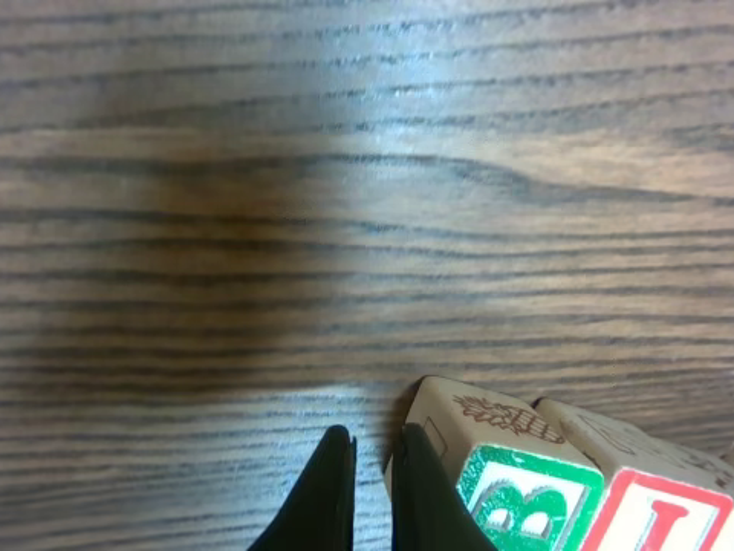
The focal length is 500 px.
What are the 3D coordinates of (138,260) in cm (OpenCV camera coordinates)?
(-4.6, -0.3, 10.0)

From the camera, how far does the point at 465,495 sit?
88mm

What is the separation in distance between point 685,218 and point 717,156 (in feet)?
0.052

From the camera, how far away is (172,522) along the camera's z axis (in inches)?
4.44

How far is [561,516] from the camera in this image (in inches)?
3.64

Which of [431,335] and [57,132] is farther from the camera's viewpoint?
[431,335]

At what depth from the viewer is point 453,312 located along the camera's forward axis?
113 millimetres

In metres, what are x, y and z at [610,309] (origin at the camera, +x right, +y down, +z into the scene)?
(0.059, 0.008, 0.120)

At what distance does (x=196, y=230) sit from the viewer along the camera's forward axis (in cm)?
10.1

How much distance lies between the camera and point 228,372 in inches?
4.24

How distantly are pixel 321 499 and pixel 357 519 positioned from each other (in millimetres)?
62

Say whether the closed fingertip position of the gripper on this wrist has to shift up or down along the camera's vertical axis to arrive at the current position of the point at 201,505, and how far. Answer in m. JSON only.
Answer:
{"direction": "down", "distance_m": 0.019}

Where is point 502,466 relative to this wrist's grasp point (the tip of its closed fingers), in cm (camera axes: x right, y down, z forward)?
(2.5, 0.0, -0.7)

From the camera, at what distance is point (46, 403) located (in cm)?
10.3

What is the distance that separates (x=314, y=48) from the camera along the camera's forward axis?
98 millimetres

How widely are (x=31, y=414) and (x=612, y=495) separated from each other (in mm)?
118

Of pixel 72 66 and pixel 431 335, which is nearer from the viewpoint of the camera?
pixel 72 66

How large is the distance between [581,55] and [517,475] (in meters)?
0.087

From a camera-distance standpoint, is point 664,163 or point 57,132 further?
point 664,163

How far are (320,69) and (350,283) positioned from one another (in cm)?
4.4

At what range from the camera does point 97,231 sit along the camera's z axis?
0.321ft

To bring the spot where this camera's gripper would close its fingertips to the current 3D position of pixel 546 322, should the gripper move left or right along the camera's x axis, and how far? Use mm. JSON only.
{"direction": "right", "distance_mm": 43}

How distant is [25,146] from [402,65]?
7.4cm

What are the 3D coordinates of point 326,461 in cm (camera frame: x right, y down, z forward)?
(-0.6, 2.9, 7.7)

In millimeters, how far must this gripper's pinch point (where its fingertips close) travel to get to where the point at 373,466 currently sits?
26
